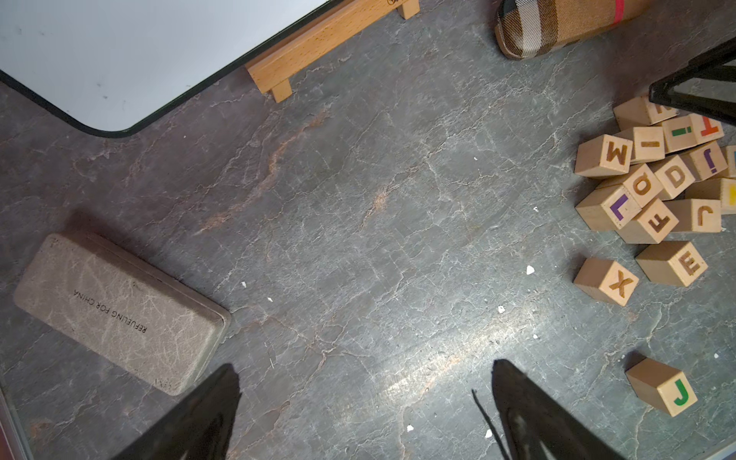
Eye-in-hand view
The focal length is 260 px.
Moving the light-wood cube at pixel (604, 280) toward the light-wood letter block at pixel (604, 154): up or down, as seen in the picture?
up
Which direction should the gripper move sideways to line up with the grey box at pixel (90, 289)?
left
Horizontal direction for moving the grey box at pixel (90, 289) to the light-wood cube at pixel (604, 280)? (left/right)
right
Given that the grey box at pixel (90, 289) won't move, must the light-wood letter block at pixel (604, 154) go left or right to reach it?
left
